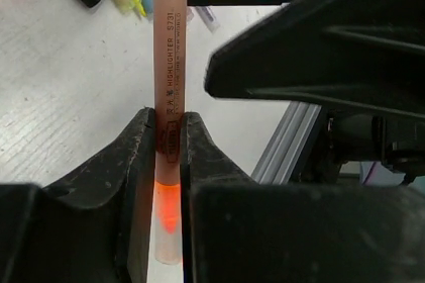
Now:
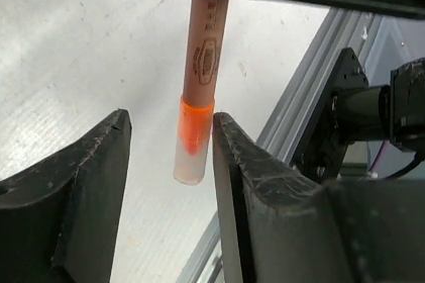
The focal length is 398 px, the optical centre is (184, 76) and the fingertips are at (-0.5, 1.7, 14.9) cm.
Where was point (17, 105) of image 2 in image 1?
[47, 138]
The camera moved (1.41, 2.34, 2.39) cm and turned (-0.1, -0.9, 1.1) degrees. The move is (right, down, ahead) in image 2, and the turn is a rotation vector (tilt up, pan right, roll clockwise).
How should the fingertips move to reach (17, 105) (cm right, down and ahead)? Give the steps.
Same point in image 1: (47, 138)
Lens distortion: small
Corrected for the turn = (47, 138) rotated by (0.1, 0.9, -1.1) degrees = (55, 140)
Disparity in x = 55 - 17 = 38 px
Pixels from centre = 55 - 184 = -129 px
Depth = (focal length * move right - pixels from centre * move ahead) / disparity = (398 * 1.41 - (-129) * 2.39) / 38 = (561.18 - (-308.31)) / 38 = 869.49 / 38 = 22.9 cm
Right of the camera = (x - centre x) * depth / focal length = (17 - 184) * 22.9 / 398 = -9.6 cm
Down from the camera = (y - centre y) * depth / focal length = (105 - 76) * 22.9 / 398 = 1.7 cm
From the fingertips = (right, down, depth) - fingertips = (-9.6, 1.7, 22.9) - (-0.5, 1.7, 14.9) = (-9.1, 0.0, 8.0) cm
Is that point where the fingertips would close? no
